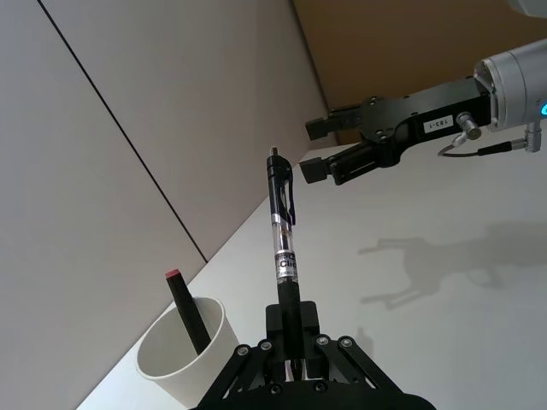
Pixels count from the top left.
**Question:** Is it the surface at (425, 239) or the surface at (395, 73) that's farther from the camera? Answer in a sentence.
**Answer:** The more distant is the surface at (395, 73).

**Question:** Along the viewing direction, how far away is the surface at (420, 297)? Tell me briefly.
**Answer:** Depth: 14.3 inches.

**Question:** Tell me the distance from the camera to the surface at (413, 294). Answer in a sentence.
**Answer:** That's 14.6 inches.

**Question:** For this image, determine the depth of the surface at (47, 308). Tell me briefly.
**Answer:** Somewhere near 15.7 inches.

